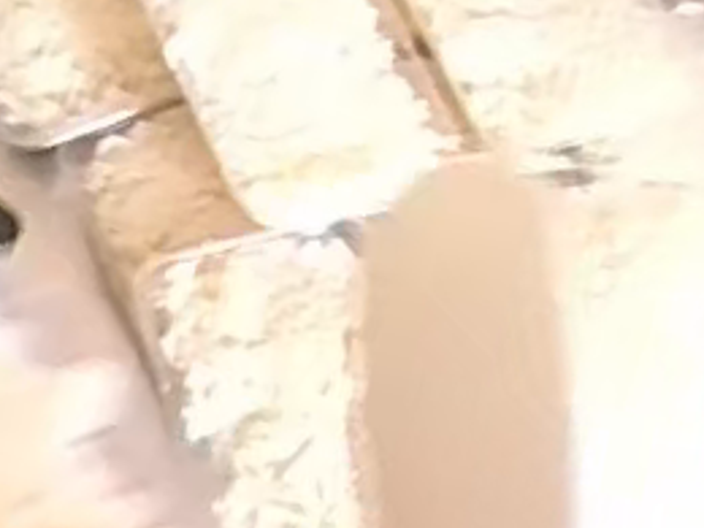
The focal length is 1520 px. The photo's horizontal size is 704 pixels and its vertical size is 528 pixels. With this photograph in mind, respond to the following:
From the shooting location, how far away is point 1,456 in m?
0.286

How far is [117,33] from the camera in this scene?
28.66 inches

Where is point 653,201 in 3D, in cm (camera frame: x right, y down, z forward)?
(13.2, -2.8, 69.6)

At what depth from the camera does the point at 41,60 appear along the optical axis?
0.716 metres

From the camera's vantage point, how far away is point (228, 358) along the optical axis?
0.616 m

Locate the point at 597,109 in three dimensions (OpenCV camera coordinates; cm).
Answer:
(11.2, -7.2, 72.3)

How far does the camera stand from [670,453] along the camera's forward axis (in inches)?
25.49

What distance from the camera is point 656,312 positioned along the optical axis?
66.1 cm

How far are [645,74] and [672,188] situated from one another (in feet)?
0.193

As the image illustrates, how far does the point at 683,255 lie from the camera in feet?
2.232

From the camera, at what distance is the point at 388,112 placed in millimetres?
689

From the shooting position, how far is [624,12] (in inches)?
29.10

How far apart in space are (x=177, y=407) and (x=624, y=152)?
0.817ft

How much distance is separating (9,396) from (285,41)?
42.8 cm

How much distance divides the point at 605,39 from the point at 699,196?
85 mm

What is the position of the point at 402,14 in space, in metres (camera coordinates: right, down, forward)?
(0.023, -0.117, 0.719)

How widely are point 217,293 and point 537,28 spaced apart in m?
0.211
